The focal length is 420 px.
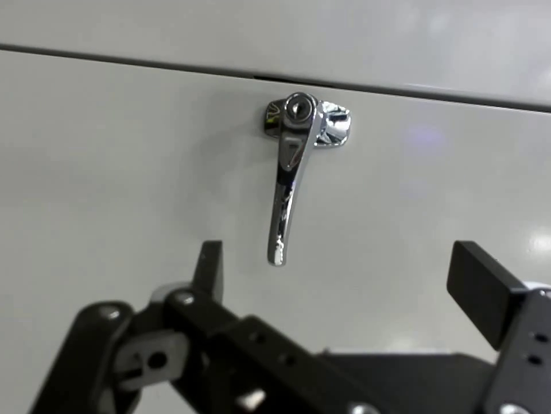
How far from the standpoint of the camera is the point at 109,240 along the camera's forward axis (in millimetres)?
309

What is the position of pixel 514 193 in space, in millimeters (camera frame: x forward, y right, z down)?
(271, 149, -8)

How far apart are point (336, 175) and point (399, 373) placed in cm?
20.5

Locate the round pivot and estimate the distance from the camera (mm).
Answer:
(300, 107), 253 mm

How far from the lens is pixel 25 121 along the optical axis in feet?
1.07

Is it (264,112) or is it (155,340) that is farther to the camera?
(264,112)

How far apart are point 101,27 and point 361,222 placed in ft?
0.81

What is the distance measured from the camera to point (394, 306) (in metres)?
0.28

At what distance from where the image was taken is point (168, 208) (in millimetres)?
304

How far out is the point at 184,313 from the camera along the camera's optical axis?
0.11 metres

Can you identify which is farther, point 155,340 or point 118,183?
point 118,183

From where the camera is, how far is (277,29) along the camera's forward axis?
0.984 feet

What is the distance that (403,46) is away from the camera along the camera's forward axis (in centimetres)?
28.4

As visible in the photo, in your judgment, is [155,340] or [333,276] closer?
[155,340]

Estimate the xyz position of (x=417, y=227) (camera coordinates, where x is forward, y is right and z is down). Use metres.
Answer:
(0.279, 0.092, 0.013)

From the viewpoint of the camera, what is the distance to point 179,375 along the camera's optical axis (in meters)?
0.11

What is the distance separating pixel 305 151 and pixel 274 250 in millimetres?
62

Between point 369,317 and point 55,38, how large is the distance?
1.044ft
